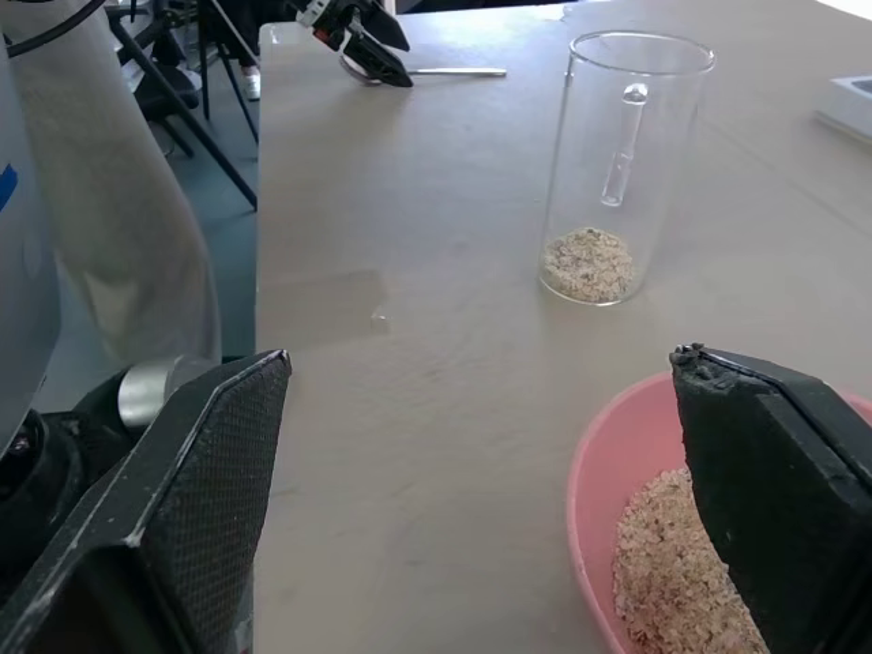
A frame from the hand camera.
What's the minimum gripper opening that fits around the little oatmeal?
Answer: 5.2 cm
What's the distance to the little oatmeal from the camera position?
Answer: 30.7 cm
